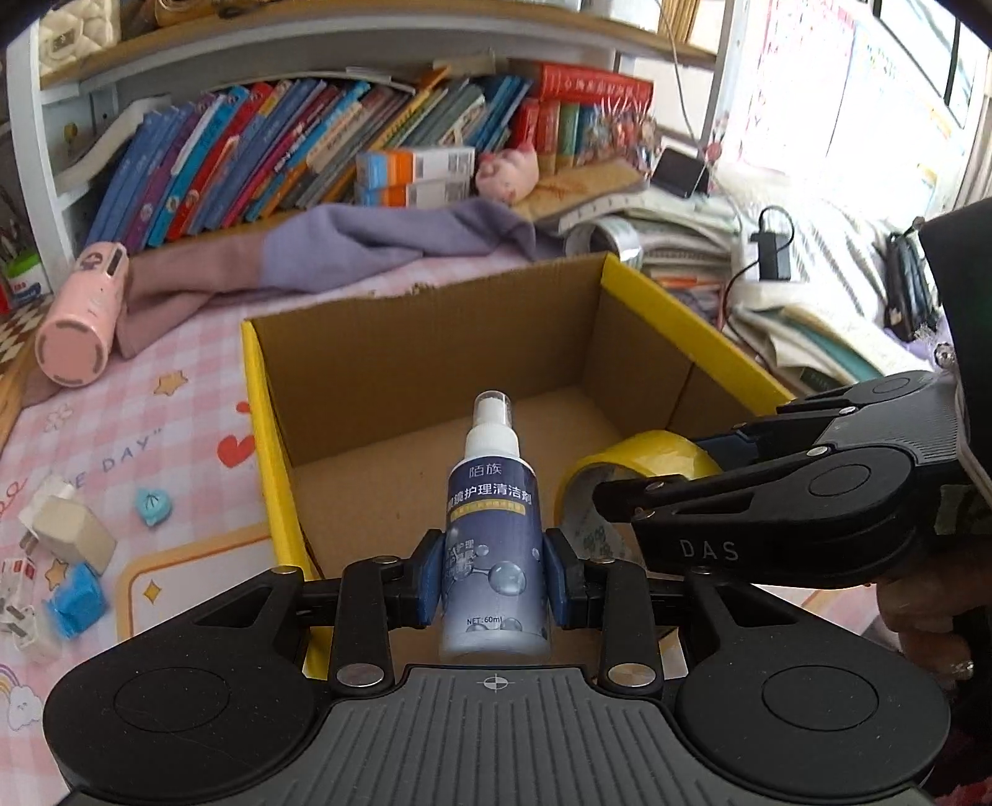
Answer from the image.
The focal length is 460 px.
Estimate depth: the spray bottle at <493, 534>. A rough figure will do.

Roughly 0.13 meters.

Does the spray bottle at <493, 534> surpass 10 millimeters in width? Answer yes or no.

yes

